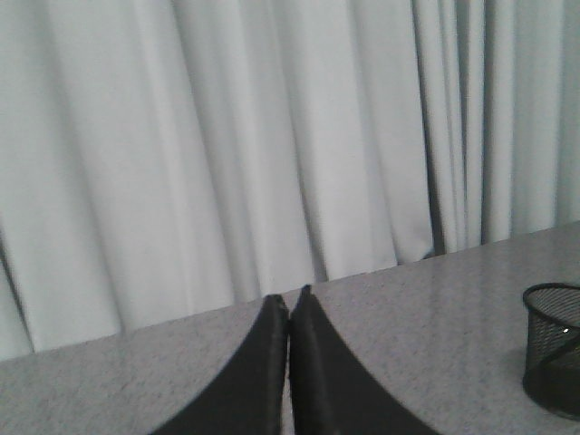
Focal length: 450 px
The distance between the lens and the spot at pixel (49, 149) is fifty-one centimetres.
The spot at pixel (507, 376) lies at a distance from the spot at pixel (62, 122) of about fifty-six centimetres.
Between the spot at pixel (507, 376) and the spot at pixel (323, 134), the more distant from the lens is the spot at pixel (323, 134).
Between the spot at pixel (6, 353) and the spot at pixel (428, 73), the one that lies farther from the camera is the spot at pixel (428, 73).
The spot at pixel (62, 122) sits fifty-two centimetres from the camera.
In the real scene, the spot at pixel (428, 73) and the spot at pixel (323, 134) are separated by twenty-one centimetres, point to point.
The spot at pixel (128, 172) has a depth from the camera of fifty-seven centimetres.
The spot at pixel (6, 353) and the spot at pixel (49, 149) sit about twenty-five centimetres from each other.
